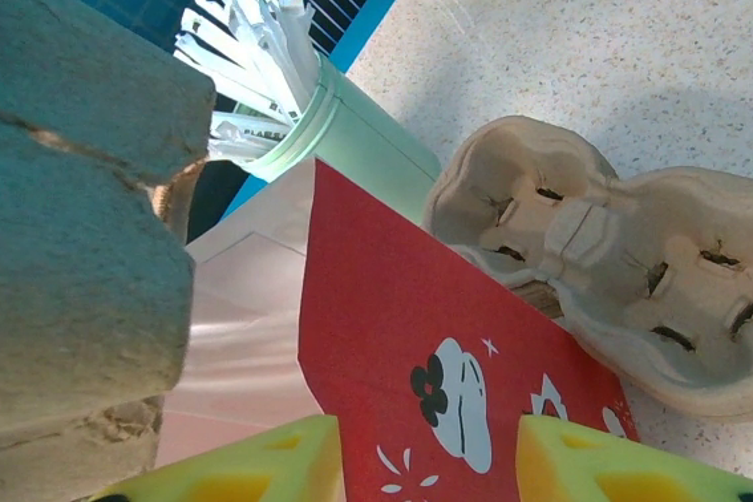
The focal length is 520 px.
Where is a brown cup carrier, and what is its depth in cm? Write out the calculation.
Location: (693, 278)
Edge pixels: (581, 343), (693, 169)
Span in the image = sqrt((693 - 581)^2 + (343 - 169)^2) = 207 px
Actual span ≈ 9.8 cm
Distance = focal length * actual span / span in the image = 520 * 9.8 / 207 = 24.6 cm
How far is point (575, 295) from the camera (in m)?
0.262
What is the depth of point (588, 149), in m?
0.285
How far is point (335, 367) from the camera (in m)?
0.116
